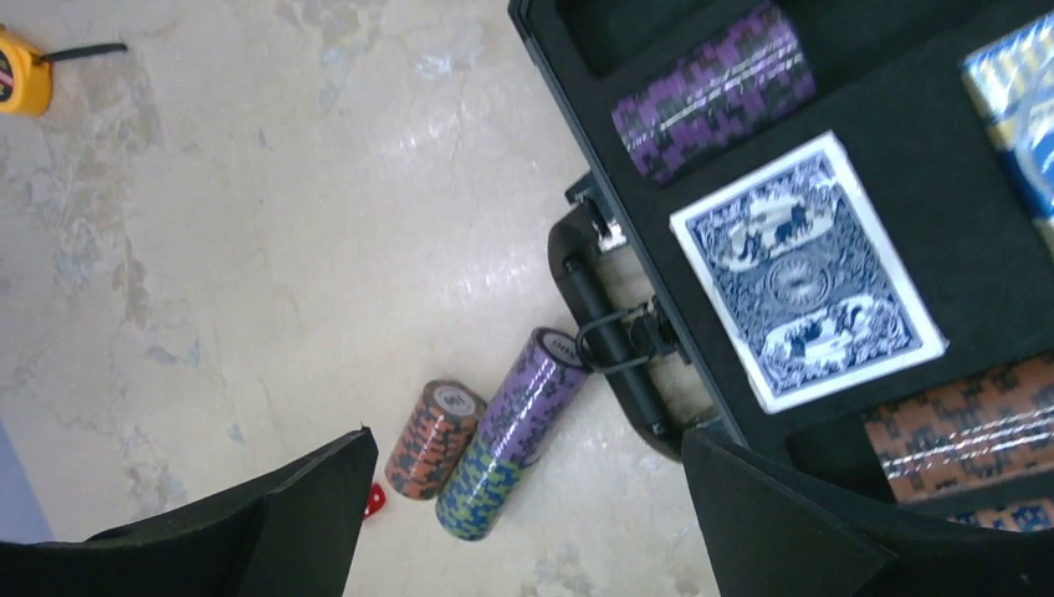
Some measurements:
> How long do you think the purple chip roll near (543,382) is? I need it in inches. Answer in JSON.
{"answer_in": 3.0}
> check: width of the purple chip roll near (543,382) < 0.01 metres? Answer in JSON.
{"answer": false}
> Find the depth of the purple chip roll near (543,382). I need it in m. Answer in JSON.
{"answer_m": 0.278}
